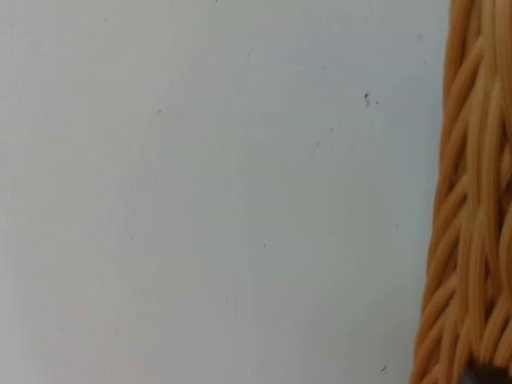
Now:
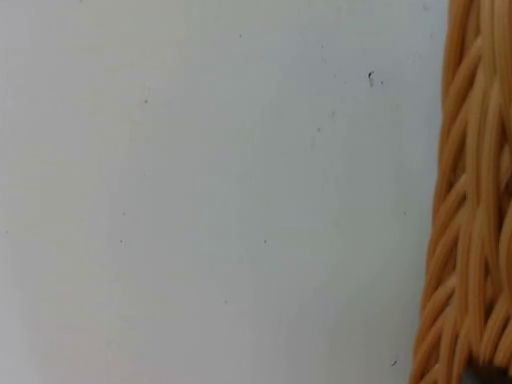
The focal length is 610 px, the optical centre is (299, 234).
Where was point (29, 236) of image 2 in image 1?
[58, 227]
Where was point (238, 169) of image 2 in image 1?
[254, 173]
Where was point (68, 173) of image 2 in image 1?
[97, 168]
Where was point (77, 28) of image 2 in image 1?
[112, 35]
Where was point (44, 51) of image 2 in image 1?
[81, 55]
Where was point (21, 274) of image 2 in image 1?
[48, 262]
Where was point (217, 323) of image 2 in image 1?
[228, 320]
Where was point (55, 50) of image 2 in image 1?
[91, 54]
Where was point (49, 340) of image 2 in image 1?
[70, 327]
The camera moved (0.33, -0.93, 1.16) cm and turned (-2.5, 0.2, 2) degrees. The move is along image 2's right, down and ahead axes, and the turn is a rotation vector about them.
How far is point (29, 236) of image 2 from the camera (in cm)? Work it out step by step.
Match in image 1: (58, 227)
Lens distortion: small
Without the rotation = (58, 227) rotated by (2.5, -0.2, -2) degrees = (55, 209)
Parallax in y = 209 - 236 = -27 px
Pixels from centre = 209 - 234 = -25 px
Depth = (focal length * move down - pixels from centre * move ahead) / parallax = (610 * (-0.93) - (-25) * 1.16) / (-27) = (-567.3 - (-29)) / (-27) = -538.3 / (-27) = 19.9 cm
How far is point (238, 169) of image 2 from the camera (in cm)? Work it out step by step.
Match in image 1: (254, 173)
Lens distortion: small
Without the rotation = (254, 173) rotated by (2.5, -0.2, -2) degrees = (249, 148)
Parallax in y = 148 - 169 = -21 px
Pixels from centre = 148 - 234 = -86 px
Depth = (focal length * move down - pixels from centre * move ahead) / parallax = (610 * (-0.93) - (-86) * 1.16) / (-21) = (-567.3 - (-99.76)) / (-21) = -467.54 / (-21) = 22.3 cm
